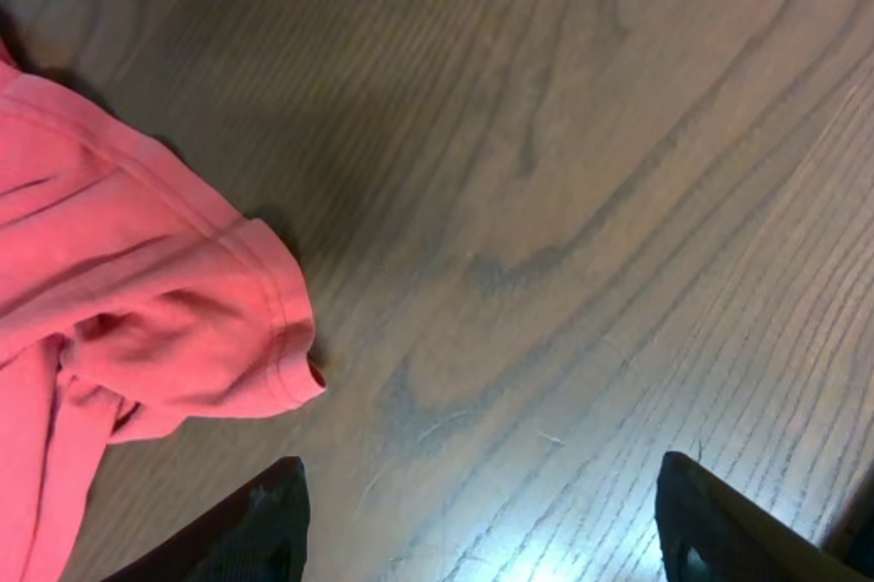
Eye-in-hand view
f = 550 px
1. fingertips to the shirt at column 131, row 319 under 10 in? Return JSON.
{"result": true}
